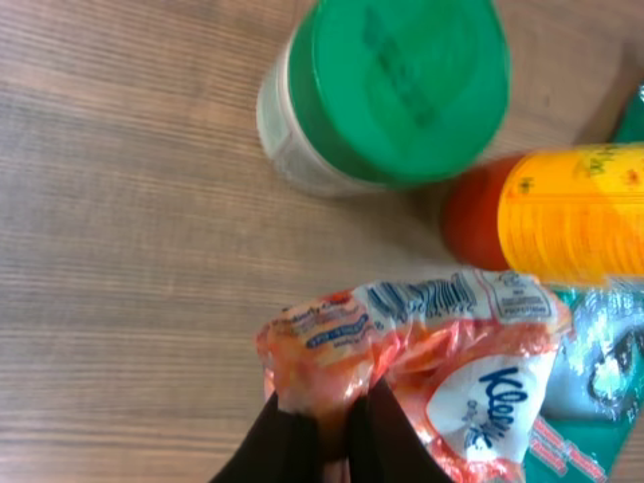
(1) What's the camera's distance to the spot at pixel (x=491, y=152)? Roughly is fine.
Solution: 236 millimeters
(2) The barcode at (x=440, y=293) or the spot at pixel (x=631, y=435): which one is nearer the camera?
Solution: the barcode at (x=440, y=293)
(3) The barcode at (x=440, y=293) is how far from the spot at pixel (x=631, y=435)? Roughly is fine.
Solution: 285 millimeters
(4) Given the spot at pixel (x=108, y=42) and the spot at pixel (x=550, y=121), return the one closer to the camera.
Solution: the spot at pixel (x=108, y=42)
(5) Give the depth of the spot at pixel (x=28, y=341) relative to the camera. Roughly is fine.
Solution: 173 millimeters
